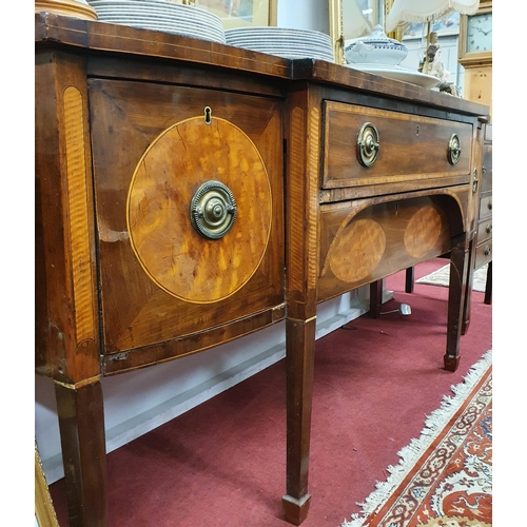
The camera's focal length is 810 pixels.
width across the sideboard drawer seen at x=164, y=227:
0.33 meters
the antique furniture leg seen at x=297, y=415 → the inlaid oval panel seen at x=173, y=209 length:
0.58 meters
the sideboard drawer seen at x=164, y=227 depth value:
1.43 meters
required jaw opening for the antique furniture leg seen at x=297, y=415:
0.05 meters
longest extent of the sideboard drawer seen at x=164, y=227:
0.48 meters
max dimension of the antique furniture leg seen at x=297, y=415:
0.44 meters
